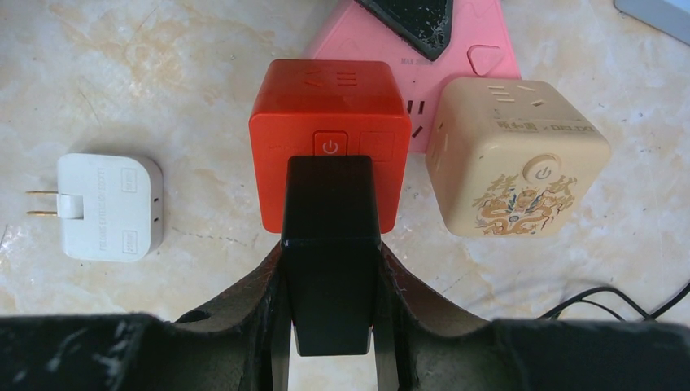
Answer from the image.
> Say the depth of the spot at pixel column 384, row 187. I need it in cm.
The depth is 14 cm.
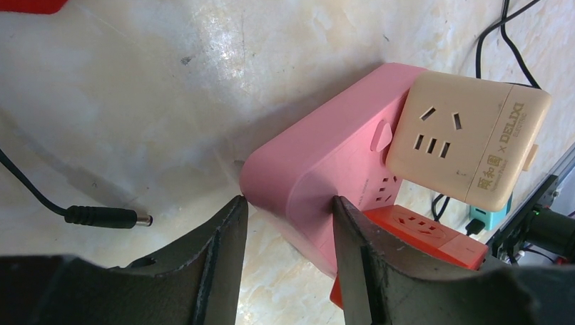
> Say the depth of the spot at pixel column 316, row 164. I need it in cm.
The depth is 13 cm.
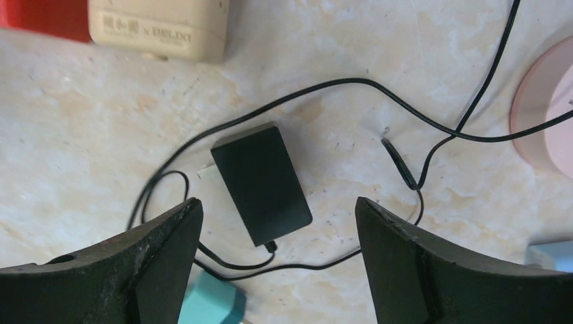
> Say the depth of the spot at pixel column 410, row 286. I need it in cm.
The depth is 9 cm.
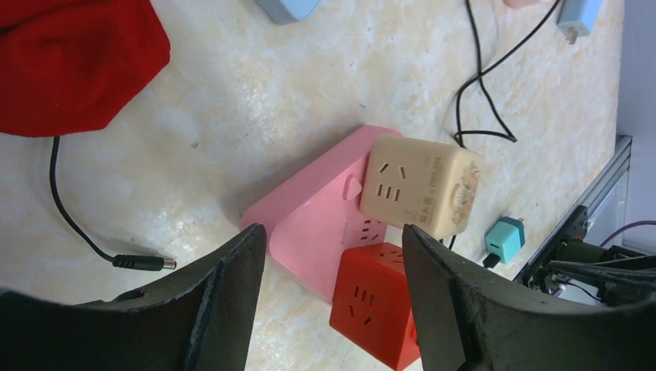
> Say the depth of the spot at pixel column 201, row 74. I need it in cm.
The depth is 19 cm.
